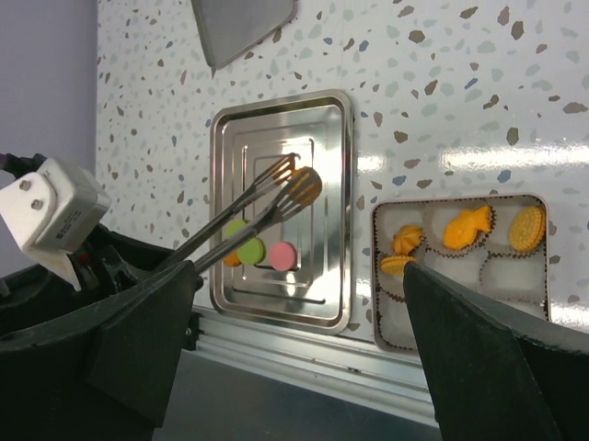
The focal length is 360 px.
> How wide is the orange flower cookie at (x=408, y=239), for grasping purposes in millimeters? Reply in plain English.
A gripper closing on the orange flower cookie at (x=408, y=239) needs an opening of about 33 mm.
> Actual length of the orange fish-shaped cookie at (x=461, y=233), please. (in millimeters) Reply in plain English.
Lengthwise, the orange fish-shaped cookie at (x=461, y=233) comes in at around 62 mm.
> gripper aperture needed for the orange round sandwich cookie at (x=528, y=225) in millimeters? Reply in plain English.
The true width of the orange round sandwich cookie at (x=528, y=225) is 36 mm.
> Tell me how far into the scene the orange flower cookie at (x=408, y=239) sits, measured from the camera. (in millimeters) Reply in plain English.
The orange flower cookie at (x=408, y=239) appears at a camera distance of 432 mm.
> how far away is the orange fish-shaped cookie at (x=461, y=233) from the camera in this shot
(in millimeters) Reply in plain English.
The distance between the lens and the orange fish-shaped cookie at (x=461, y=233) is 406 mm.
> Tell me the width of the orange fish-shaped cookie at (x=461, y=233) in the real world. (in millimeters) Reply in plain English.
The estimated width of the orange fish-shaped cookie at (x=461, y=233) is 32 mm.
> Give me the depth of the orange round sandwich cookie at (x=528, y=225). (in millimeters) Reply in plain English.
The orange round sandwich cookie at (x=528, y=225) appears at a camera distance of 367 mm.
